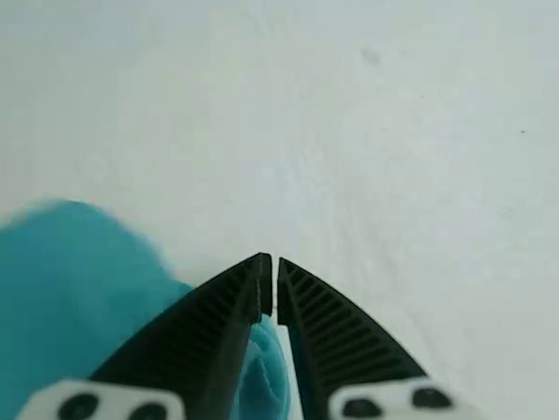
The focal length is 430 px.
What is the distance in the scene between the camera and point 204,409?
0.263 feet

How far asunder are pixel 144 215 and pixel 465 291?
0.145 metres

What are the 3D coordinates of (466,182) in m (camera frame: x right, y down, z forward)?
(0.078, -0.011, 0.177)

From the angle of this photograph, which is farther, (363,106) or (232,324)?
(363,106)

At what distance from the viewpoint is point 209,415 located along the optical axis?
0.274ft

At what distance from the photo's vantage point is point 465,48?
0.654 feet

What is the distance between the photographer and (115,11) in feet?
0.858

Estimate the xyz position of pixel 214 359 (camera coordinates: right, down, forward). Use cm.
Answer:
(-1.3, 3.0, 8.8)

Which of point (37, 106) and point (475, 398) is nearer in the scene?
point (475, 398)

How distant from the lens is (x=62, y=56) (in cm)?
25.7

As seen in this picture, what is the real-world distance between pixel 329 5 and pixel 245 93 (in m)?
0.067

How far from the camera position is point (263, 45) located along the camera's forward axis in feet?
0.744

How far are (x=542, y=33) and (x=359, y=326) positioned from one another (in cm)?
17.7

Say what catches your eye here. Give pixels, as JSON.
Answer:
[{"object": "teal shirt", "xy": [66, 292]}]

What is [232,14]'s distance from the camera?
0.239m

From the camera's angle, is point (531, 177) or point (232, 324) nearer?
point (232, 324)

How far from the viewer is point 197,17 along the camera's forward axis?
244 mm

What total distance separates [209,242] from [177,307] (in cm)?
8.7
